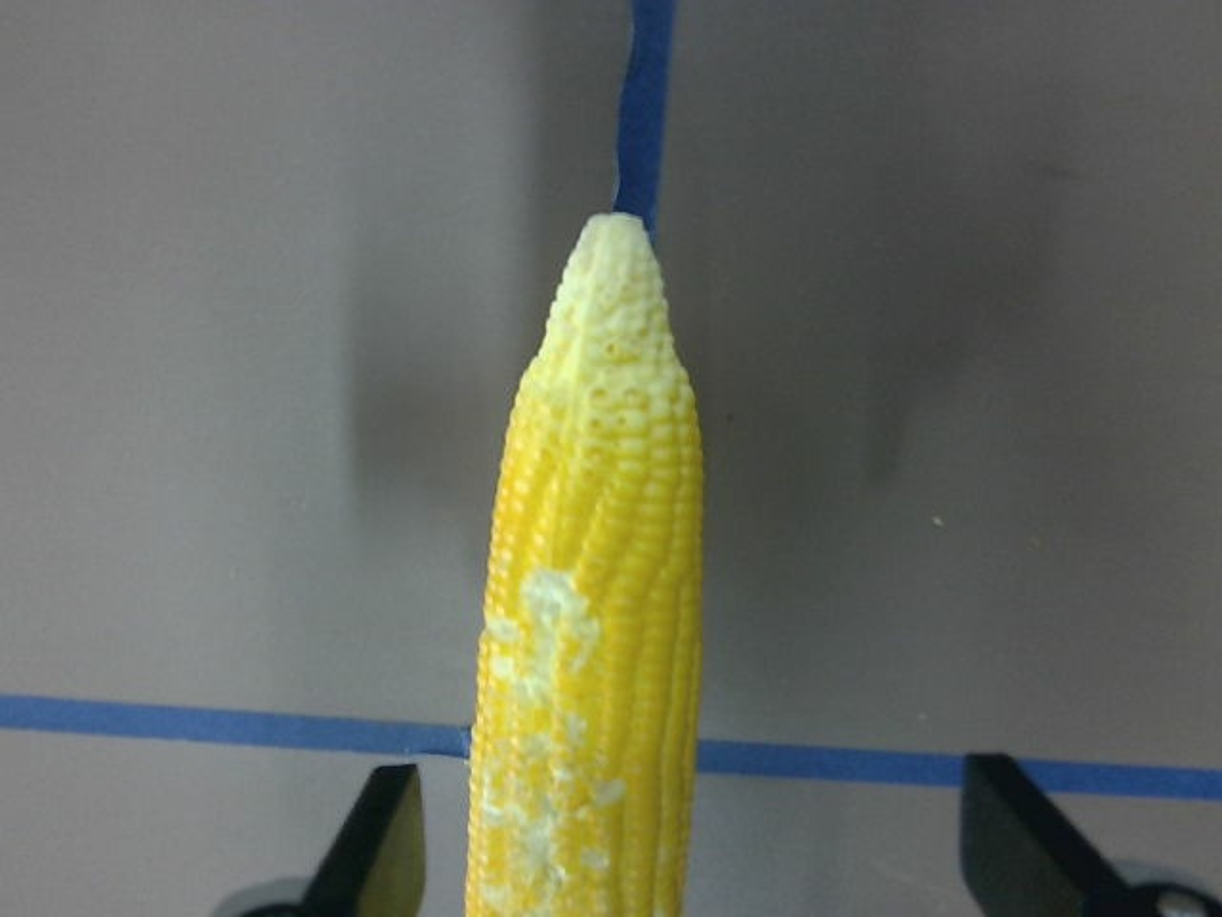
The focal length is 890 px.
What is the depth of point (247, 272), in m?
0.191
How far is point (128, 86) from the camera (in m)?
0.180
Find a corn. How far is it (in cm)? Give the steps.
Location: (583, 740)
Edges: (490, 562), (699, 574)
Size in the image = sqrt((699 - 490)^2 + (574 - 562)^2) = 209 px
Physical size ≈ 4.2 cm
Depth = focal length * physical size / size in the image = 890 * 4.2 / 209 = 17.9 cm
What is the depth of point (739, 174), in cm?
19.0
